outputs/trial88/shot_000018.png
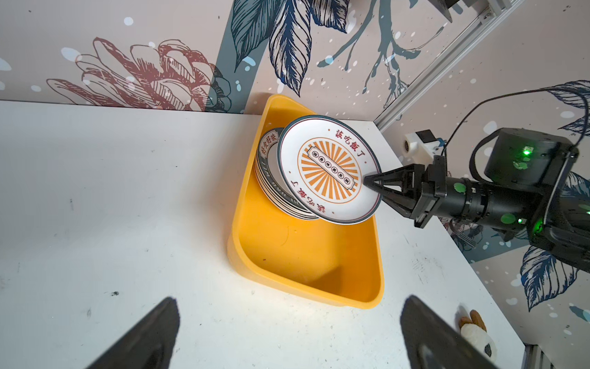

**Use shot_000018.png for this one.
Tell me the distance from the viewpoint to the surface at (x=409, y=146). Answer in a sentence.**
The surface at (x=409, y=146) appears at a camera distance of 40.0 cm.

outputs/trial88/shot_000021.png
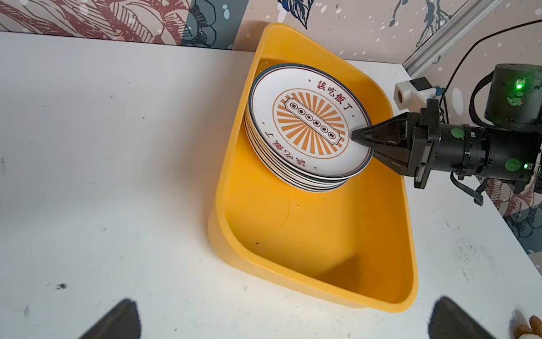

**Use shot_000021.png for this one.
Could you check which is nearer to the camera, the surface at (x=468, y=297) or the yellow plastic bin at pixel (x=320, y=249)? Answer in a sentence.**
Checking the surface at (x=468, y=297) against the yellow plastic bin at pixel (x=320, y=249), the one with less depth is the yellow plastic bin at pixel (x=320, y=249).

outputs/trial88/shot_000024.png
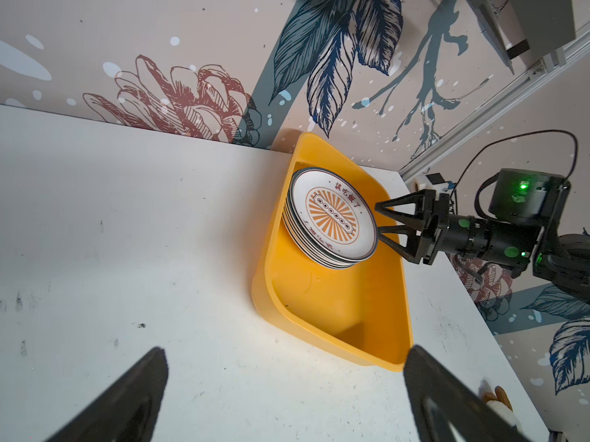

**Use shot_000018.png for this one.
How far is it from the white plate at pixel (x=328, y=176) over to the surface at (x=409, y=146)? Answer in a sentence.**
The straight-line distance between the white plate at pixel (x=328, y=176) and the surface at (x=409, y=146) is 15.3 cm.

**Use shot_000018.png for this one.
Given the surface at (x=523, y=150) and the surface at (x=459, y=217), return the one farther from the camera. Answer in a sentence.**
Comparing the surface at (x=459, y=217) and the surface at (x=523, y=150), the more distant object is the surface at (x=459, y=217).

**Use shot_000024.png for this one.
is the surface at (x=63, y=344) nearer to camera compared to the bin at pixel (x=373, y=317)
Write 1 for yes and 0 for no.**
1

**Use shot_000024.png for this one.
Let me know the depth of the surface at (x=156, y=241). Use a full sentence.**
The camera's distance to the surface at (x=156, y=241) comes out to 29.2 cm.

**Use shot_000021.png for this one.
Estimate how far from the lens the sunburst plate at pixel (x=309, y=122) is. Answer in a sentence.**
The depth at the sunburst plate at pixel (x=309, y=122) is 42.0 cm.

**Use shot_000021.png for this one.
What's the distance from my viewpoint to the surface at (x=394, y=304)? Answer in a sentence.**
The surface at (x=394, y=304) has a depth from the camera of 31.4 cm.

